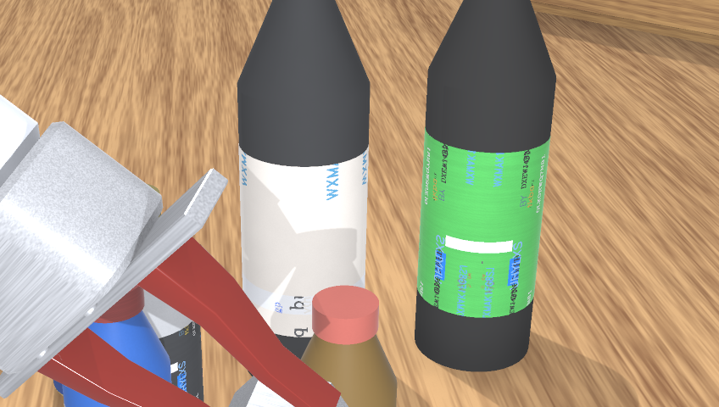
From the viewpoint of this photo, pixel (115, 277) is 0.288 metres away.
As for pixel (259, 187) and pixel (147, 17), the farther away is pixel (147, 17).
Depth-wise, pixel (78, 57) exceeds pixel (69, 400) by 0.787 metres.
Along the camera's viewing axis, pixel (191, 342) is 0.544 metres out.
